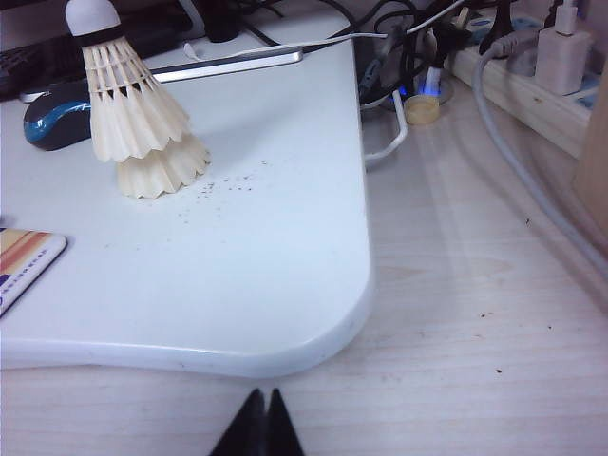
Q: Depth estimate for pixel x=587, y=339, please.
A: 8.3 in
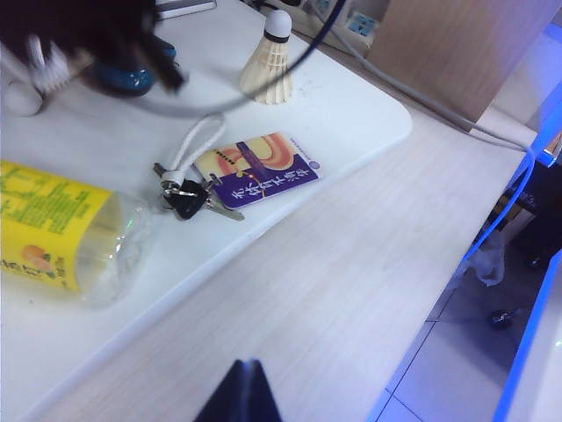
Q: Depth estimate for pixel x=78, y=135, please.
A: 13.2 in
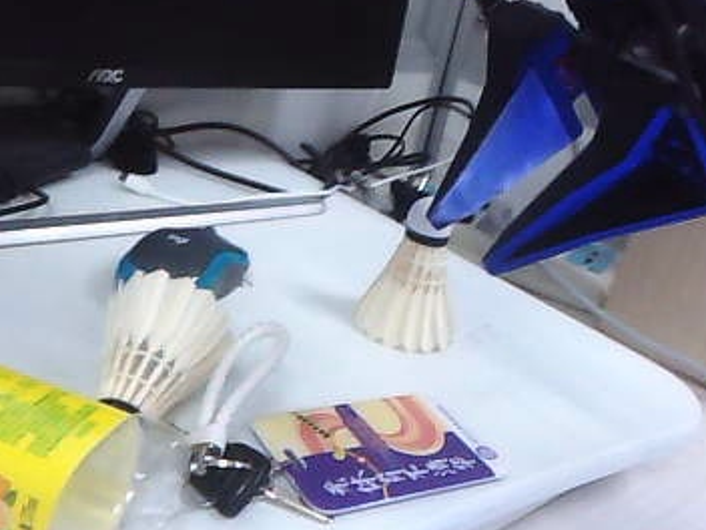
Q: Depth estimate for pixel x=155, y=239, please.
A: 20.0 in
